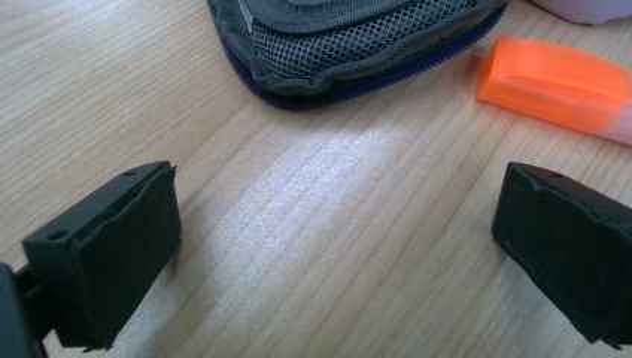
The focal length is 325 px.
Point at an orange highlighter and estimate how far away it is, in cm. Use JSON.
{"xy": [560, 86], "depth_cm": 10.1}
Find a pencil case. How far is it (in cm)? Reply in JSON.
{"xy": [350, 37], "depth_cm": 10.2}
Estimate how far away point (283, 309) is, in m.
0.09
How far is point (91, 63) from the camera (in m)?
0.12
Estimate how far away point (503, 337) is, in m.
0.09
